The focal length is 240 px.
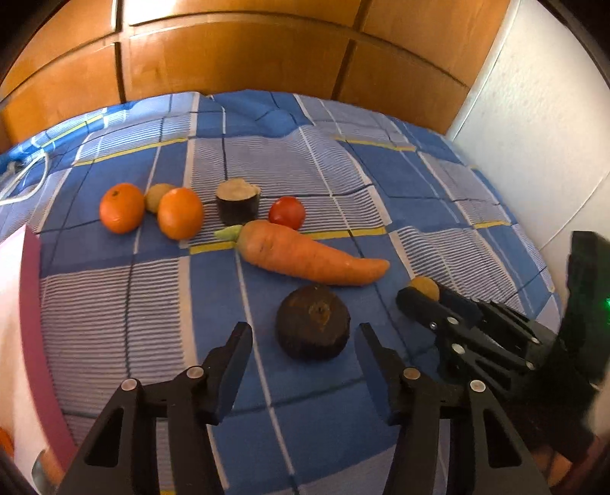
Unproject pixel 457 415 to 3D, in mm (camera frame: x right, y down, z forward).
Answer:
(55, 53, 57)

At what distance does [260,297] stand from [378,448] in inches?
4.73

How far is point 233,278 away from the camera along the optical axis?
147 mm

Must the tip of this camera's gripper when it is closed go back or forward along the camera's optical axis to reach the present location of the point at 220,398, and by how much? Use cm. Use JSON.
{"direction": "back", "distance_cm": 6.4}

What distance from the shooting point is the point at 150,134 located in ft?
0.67

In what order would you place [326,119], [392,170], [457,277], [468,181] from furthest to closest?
[468,181]
[326,119]
[392,170]
[457,277]

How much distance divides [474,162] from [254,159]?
1.807ft

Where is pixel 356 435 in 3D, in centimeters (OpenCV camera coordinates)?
(3.0, 9.6, 10.5)

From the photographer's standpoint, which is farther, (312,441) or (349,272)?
(349,272)

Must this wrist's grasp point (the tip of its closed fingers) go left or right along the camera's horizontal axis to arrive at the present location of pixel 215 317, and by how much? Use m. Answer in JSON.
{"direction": "left", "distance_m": 0.052}

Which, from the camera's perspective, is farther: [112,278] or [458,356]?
[112,278]

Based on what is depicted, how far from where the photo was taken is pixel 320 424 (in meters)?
0.11

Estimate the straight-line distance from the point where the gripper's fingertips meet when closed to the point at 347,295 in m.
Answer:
0.04

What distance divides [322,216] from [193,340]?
0.14 meters

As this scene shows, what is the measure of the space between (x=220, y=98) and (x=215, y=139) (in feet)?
0.41

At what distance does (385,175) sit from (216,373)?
0.27 meters

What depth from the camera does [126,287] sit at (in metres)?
0.12

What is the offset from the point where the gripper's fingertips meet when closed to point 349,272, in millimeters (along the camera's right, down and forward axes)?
(30, -30, 18)

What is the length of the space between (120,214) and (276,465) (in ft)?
0.61

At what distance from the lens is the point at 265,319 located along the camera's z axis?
0.14 m

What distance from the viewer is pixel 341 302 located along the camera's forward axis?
0.13m

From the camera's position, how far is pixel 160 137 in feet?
0.68

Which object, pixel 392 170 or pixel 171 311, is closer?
pixel 171 311

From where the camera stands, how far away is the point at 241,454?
0.09 m

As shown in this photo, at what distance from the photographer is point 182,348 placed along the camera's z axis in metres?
0.11

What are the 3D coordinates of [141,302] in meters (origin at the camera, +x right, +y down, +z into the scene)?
(-0.103, 0.024, 0.121)

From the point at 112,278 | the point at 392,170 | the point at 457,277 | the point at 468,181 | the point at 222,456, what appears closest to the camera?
the point at 222,456
